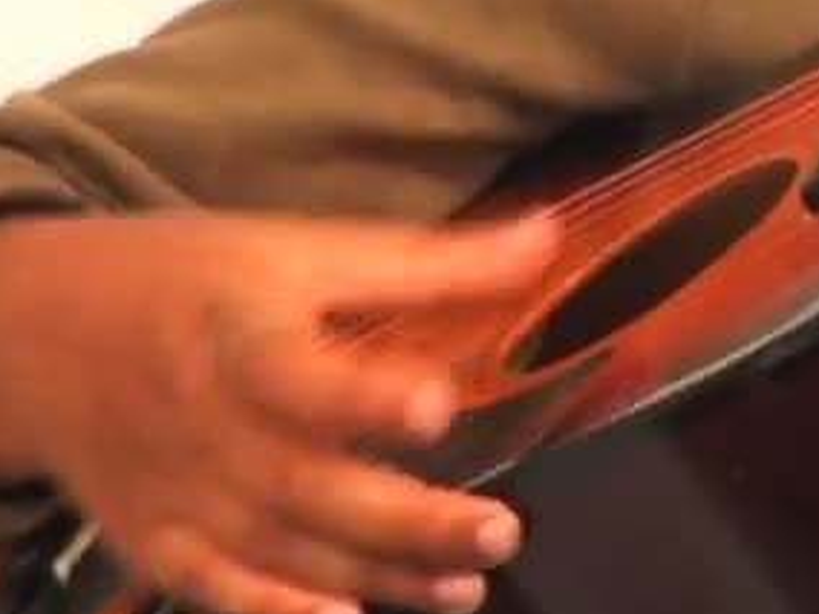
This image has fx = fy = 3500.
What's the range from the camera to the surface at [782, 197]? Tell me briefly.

Seen from the camera, the surface at [782, 197] lies at a depth of 78.1 cm.

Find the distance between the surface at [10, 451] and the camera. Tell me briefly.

From the lens, the surface at [10, 451] is about 79.6 cm away.

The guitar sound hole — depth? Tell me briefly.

The camera is separated from the guitar sound hole by 78.4 cm.

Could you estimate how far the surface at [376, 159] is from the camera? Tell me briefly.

From the lens, the surface at [376, 159] is about 88.5 cm away.

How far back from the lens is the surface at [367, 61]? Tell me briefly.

The depth of the surface at [367, 61] is 88.1 cm.

